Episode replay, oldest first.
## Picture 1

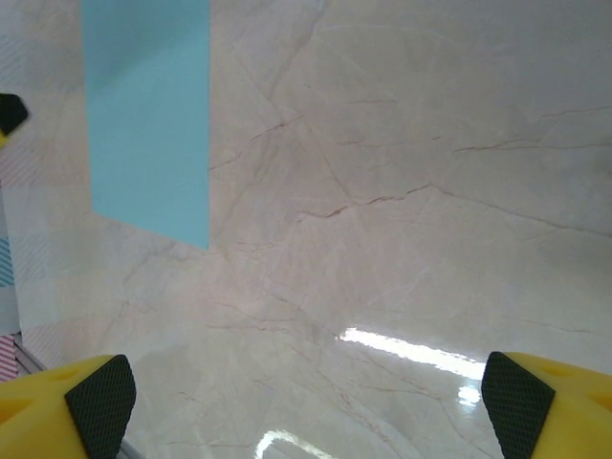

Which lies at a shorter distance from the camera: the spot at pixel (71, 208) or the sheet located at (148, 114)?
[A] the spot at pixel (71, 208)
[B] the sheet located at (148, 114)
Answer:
B
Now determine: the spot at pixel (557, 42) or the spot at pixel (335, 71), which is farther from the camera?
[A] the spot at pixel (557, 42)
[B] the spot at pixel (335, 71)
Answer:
B
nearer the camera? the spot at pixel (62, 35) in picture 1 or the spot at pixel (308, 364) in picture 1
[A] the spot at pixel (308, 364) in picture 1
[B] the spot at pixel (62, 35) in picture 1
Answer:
A
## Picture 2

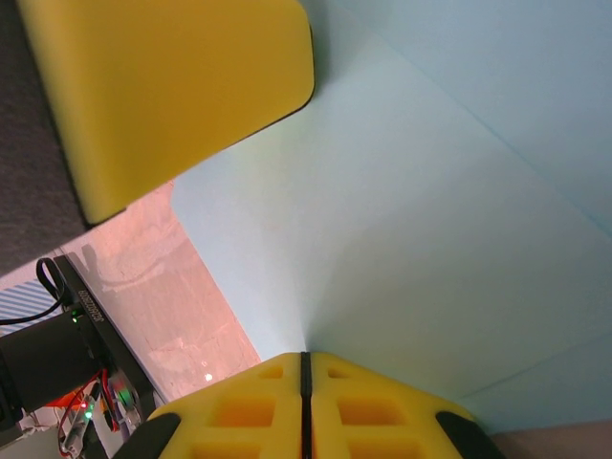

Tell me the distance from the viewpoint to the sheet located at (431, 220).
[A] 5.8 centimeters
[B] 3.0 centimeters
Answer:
A
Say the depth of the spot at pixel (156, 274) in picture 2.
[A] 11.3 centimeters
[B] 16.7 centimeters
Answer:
B
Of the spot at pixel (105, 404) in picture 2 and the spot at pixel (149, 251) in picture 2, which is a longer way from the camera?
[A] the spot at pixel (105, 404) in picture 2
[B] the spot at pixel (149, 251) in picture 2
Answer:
A
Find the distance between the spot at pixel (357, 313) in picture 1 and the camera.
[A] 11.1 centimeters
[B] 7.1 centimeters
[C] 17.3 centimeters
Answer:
C
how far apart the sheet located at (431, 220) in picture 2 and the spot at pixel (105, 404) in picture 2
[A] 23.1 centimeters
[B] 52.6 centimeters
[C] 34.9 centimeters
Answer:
C
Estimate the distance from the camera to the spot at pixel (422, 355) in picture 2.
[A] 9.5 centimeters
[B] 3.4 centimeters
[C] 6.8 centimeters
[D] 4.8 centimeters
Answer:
C
